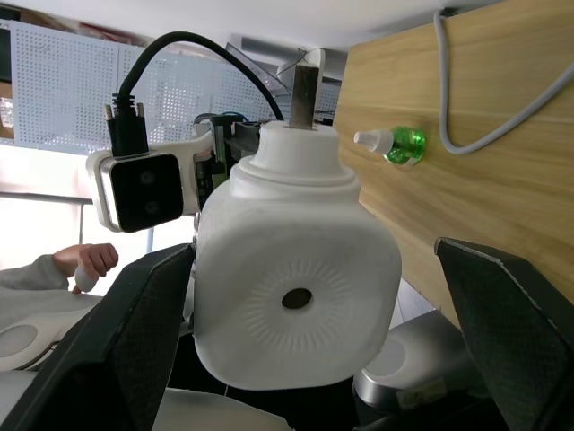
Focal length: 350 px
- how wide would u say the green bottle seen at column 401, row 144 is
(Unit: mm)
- About 35 millimetres.
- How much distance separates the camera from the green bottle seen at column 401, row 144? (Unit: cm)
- About 39 centimetres.
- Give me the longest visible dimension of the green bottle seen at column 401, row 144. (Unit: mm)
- About 66 millimetres.
